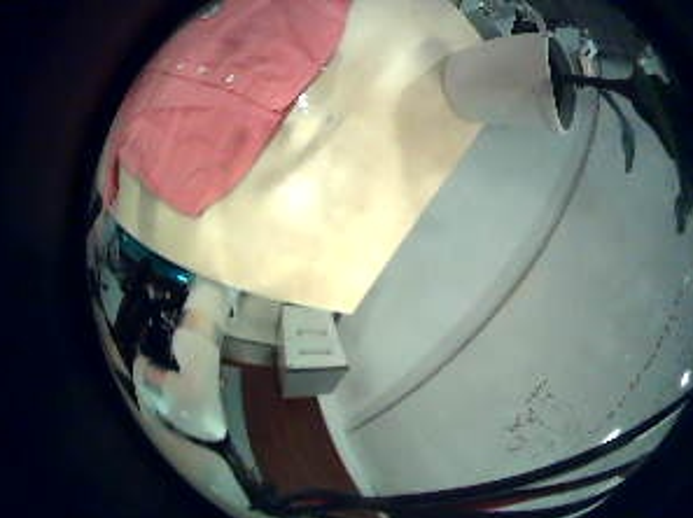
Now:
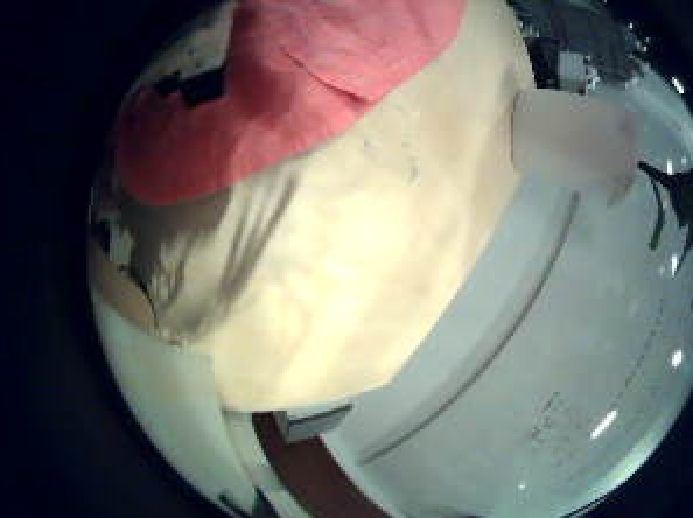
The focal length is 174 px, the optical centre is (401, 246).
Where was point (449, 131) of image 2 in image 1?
[356, 93]
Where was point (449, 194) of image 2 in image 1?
[366, 133]
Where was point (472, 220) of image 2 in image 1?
[404, 157]
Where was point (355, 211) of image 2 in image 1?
[296, 140]
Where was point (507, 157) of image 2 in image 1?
[443, 108]
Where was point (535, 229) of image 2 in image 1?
[534, 200]
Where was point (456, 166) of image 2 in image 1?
[368, 114]
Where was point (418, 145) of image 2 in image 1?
[332, 105]
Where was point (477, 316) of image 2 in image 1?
[468, 285]
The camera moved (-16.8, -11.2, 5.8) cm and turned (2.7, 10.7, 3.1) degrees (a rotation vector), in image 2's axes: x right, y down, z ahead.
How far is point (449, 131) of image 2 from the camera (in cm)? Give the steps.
Match in image 1: (356, 93)
Lens distortion: too large to triangulate
Depth ≈ 14.7 cm
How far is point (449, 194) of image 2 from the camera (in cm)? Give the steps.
Match in image 1: (366, 133)
Lens distortion: too large to triangulate
Depth ≈ 18.7 cm
